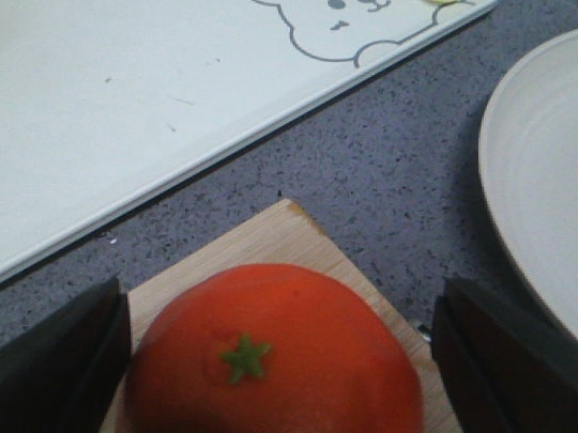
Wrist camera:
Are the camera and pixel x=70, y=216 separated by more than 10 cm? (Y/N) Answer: Y.
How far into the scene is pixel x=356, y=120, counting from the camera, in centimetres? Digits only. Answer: 24.4
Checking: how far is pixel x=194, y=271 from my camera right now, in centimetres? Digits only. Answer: 18.3
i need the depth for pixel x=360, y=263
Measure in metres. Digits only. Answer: 0.202
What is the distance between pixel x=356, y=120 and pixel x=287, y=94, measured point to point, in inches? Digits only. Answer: 1.4
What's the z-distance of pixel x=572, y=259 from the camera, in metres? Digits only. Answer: 0.199
